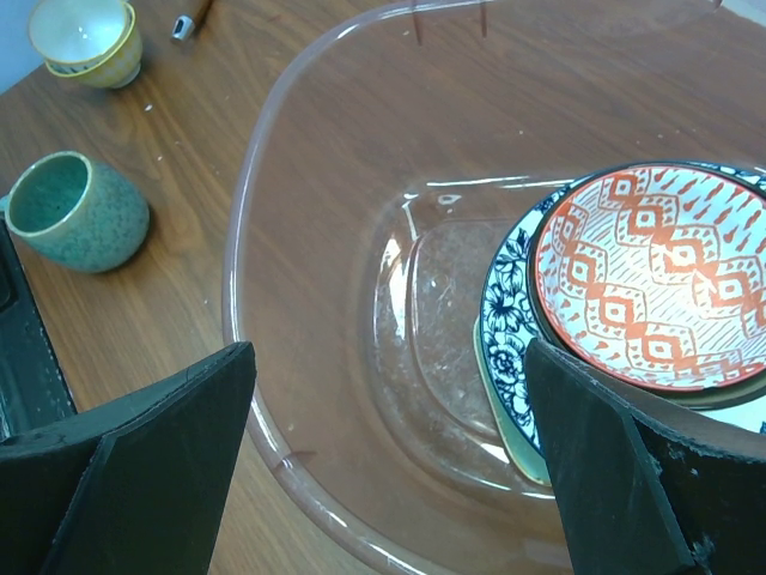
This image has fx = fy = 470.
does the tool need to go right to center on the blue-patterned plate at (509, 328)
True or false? True.
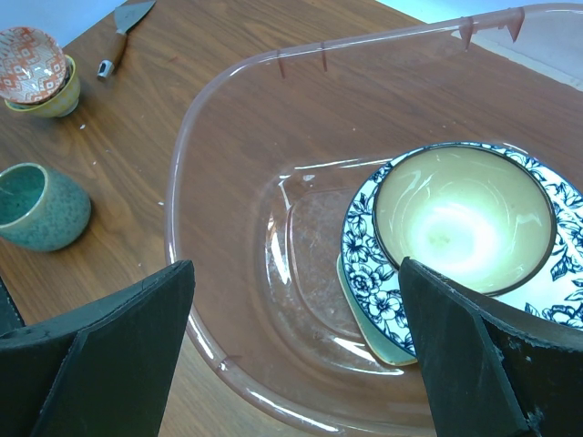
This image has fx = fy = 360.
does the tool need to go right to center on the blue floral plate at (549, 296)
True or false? True.
